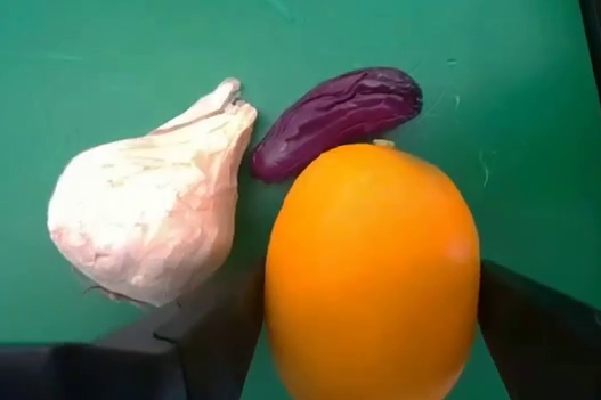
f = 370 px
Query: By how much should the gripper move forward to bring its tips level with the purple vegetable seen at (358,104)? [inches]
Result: 0.8
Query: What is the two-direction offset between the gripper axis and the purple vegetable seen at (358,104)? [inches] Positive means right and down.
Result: -0.2, -1.8
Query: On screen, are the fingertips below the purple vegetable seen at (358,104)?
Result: Yes
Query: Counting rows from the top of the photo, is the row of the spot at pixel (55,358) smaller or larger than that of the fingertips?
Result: Larger
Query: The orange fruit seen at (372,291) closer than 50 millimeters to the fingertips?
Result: Yes
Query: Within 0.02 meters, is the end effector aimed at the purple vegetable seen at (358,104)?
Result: No
